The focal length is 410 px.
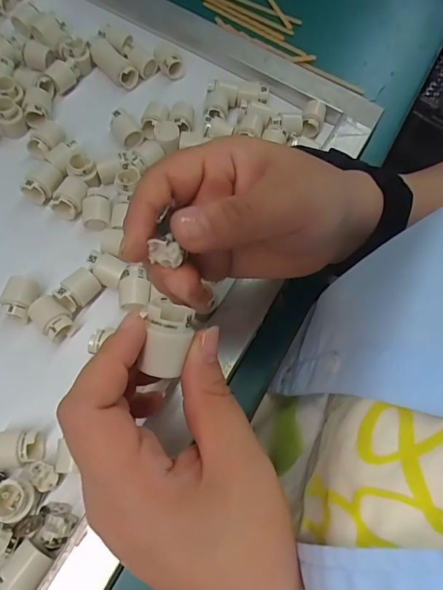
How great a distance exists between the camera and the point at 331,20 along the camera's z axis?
2.001 ft

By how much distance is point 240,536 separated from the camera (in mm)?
138

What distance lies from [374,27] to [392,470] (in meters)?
0.657

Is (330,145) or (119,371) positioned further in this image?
(330,145)

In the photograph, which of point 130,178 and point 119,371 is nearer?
point 119,371

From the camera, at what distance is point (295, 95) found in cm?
36.4

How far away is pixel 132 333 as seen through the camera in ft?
0.486

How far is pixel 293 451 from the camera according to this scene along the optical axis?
23.6cm

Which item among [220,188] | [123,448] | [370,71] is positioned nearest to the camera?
[123,448]

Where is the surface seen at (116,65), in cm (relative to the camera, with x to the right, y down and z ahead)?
(-9.2, -20.1, 35.8)

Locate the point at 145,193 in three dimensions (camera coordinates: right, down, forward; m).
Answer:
(-0.031, -0.041, 0.164)

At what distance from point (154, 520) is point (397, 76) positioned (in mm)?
459

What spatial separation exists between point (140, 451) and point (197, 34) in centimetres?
37.5

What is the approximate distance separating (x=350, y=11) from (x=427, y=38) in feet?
0.593

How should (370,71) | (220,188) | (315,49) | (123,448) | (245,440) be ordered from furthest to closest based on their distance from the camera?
(315,49) > (370,71) > (220,188) > (245,440) > (123,448)

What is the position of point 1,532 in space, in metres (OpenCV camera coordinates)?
(-0.116, 0.125, 0.215)

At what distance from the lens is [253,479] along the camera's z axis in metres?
0.149

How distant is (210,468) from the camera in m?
0.145

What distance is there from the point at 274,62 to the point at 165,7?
121 mm

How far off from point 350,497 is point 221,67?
371 mm

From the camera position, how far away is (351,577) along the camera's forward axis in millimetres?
129

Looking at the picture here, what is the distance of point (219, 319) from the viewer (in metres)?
0.275

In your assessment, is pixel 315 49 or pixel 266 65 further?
pixel 315 49
